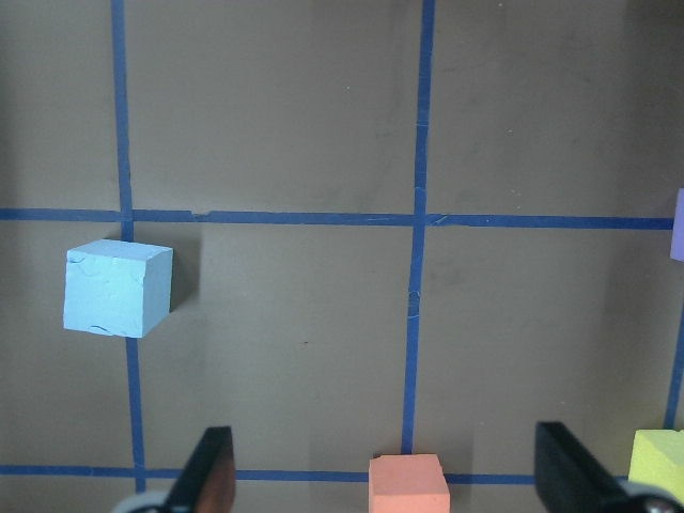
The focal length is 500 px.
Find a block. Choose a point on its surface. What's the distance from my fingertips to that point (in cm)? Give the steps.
Where the fingertips would meet: at (380, 435), depth ≈ 16.0 cm
Block: at (118, 291), depth ≈ 36.6 cm
Forward = object depth - fingertip depth = 36.6 - 16.0 = 20.6 cm
Right of the fingertips ≈ -17.8 cm
Down from the fingertips ≈ -3.2 cm
Distance = sqrt(forward^2 + right^2 + down^2) = sqrt(20.6^2 + (-17.8)^2 + (-3.2)^2) = 27.4 cm
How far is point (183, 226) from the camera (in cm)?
41.6
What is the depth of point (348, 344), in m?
0.433
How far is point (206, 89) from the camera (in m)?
0.396
